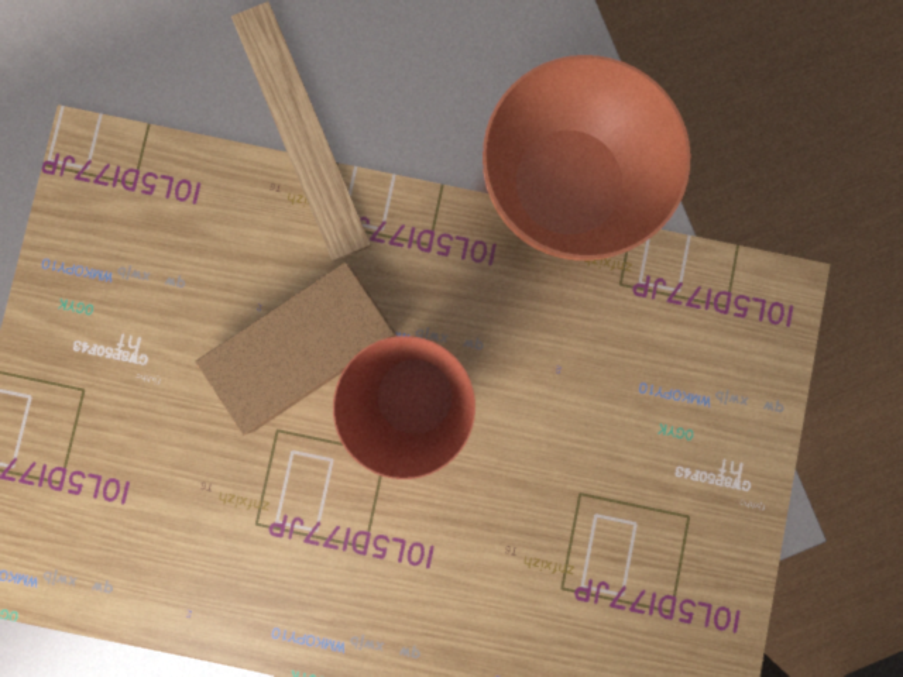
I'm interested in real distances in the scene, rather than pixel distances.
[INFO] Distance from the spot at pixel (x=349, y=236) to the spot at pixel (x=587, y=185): 210mm
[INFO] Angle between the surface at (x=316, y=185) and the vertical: 90 degrees
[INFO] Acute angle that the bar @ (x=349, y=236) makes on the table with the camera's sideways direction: 67 degrees
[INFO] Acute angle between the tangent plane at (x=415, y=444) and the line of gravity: 9 degrees
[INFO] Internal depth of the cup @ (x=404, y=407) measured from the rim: 100mm
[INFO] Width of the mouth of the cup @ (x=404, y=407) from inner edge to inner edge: 90mm
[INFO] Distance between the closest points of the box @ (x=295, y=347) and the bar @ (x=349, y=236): 10mm
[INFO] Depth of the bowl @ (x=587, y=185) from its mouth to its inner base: 54mm
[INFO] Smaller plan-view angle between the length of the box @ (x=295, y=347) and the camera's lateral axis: 34 degrees
